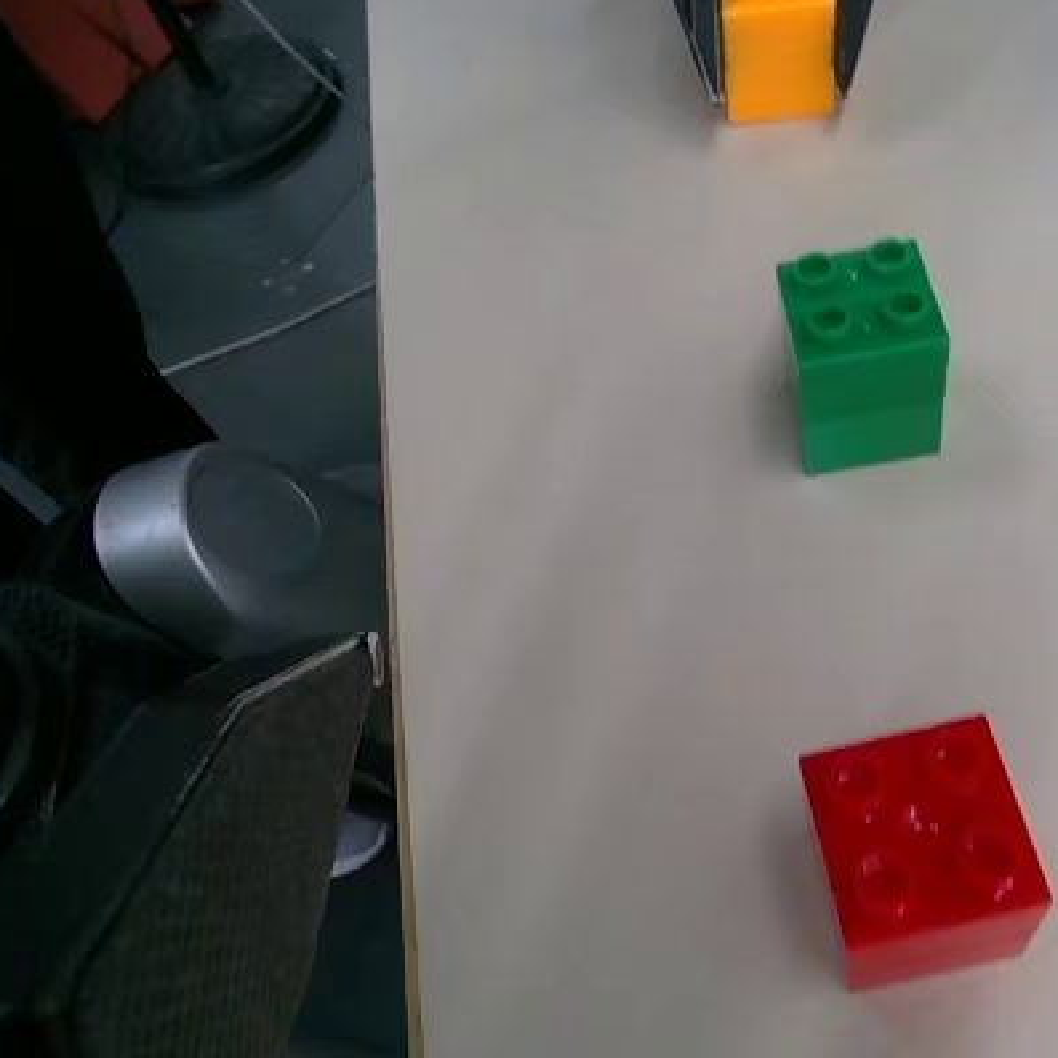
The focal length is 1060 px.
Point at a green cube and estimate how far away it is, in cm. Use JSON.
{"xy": [870, 339], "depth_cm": 20.7}
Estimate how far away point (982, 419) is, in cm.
23.7
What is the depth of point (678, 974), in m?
0.18
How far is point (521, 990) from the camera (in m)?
0.19
